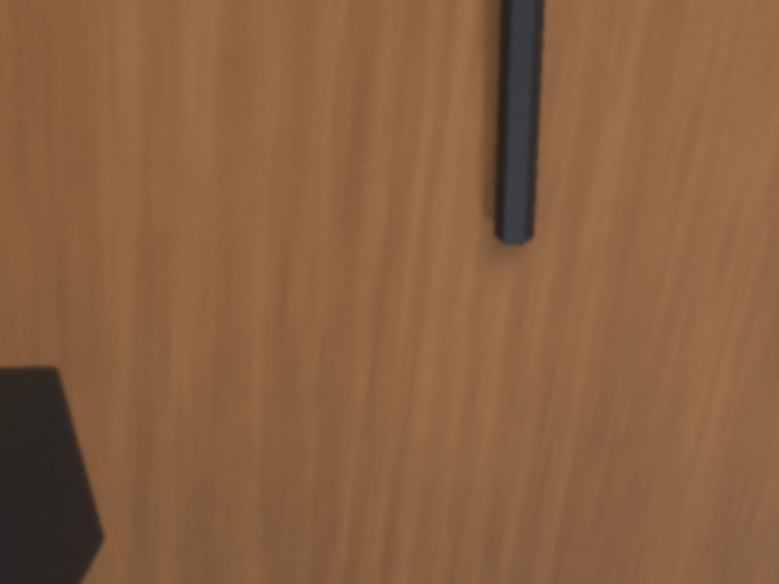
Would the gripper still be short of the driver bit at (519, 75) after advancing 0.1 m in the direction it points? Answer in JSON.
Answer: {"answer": false}
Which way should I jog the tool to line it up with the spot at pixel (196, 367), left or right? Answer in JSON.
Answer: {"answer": "left"}
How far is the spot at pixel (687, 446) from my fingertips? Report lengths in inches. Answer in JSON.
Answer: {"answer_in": 4.7}
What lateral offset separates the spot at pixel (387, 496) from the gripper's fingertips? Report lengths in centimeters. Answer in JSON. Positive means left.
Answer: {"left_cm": 2.9}
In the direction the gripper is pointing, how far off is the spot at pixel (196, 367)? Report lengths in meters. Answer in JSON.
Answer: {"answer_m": 0.089}
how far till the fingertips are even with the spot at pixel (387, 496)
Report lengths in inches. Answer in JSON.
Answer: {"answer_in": 3.4}
